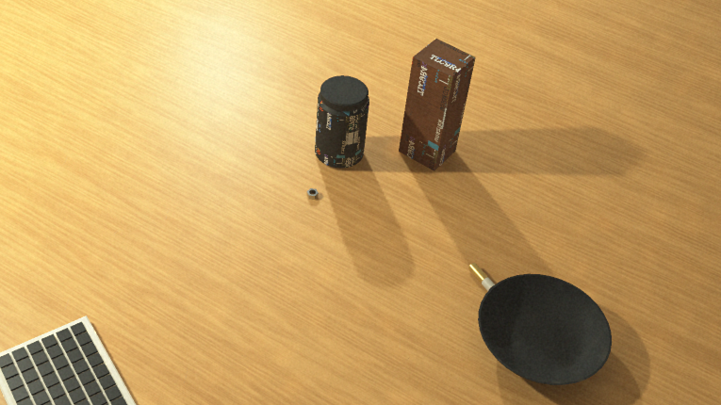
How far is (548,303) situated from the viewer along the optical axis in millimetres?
1236

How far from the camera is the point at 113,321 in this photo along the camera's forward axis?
3.842ft

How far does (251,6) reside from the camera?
1724mm

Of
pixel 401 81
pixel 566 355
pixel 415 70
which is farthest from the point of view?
pixel 401 81

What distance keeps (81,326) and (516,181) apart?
2.365 feet

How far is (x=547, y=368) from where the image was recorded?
116.6 cm

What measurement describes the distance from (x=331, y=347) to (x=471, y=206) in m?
0.358

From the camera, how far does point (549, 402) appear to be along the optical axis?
1.134 meters

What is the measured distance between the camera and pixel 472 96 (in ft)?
5.178

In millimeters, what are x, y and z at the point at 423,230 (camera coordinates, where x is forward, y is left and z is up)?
(1333, -99, -43)

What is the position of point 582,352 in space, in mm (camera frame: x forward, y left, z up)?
(1183, -309, -209)

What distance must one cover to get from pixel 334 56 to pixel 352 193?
1.199 feet

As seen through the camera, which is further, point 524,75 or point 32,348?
point 524,75

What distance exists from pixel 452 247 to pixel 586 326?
23.4 centimetres

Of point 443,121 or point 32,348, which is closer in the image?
point 32,348

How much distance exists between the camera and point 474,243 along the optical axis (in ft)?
4.339

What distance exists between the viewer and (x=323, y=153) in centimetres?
139.6

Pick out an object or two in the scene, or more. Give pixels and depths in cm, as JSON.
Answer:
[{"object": "box", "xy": [435, 103], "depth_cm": 133.8}, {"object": "battery", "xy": [481, 276], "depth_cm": 126.0}, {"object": "jar", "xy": [341, 121], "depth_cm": 133.6}, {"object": "bowl", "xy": [545, 329], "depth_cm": 121.3}]
